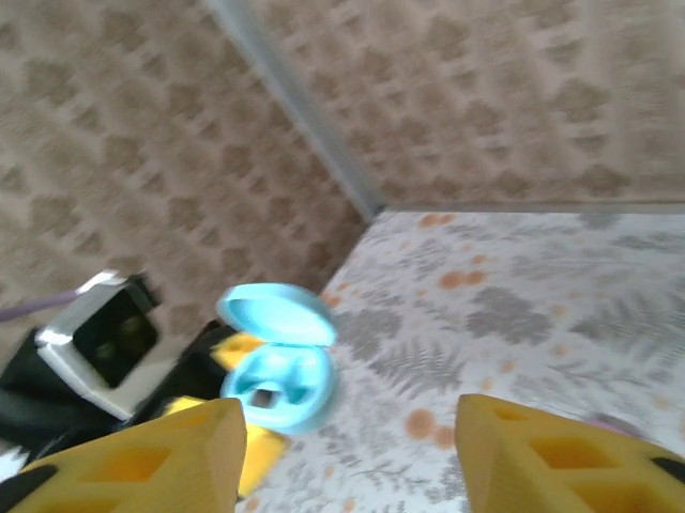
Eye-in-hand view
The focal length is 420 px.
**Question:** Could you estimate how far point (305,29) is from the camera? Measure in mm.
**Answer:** About 718 millimeters.

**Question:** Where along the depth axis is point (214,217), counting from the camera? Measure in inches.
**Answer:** It's about 30.9 inches away.

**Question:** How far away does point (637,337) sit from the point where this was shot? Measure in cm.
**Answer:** 45.4 centimeters or so.

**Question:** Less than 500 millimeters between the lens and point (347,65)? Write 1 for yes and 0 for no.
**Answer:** 0

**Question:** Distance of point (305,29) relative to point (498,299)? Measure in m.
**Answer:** It's about 0.552 meters.

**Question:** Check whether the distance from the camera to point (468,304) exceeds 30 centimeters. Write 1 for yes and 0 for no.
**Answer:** 1

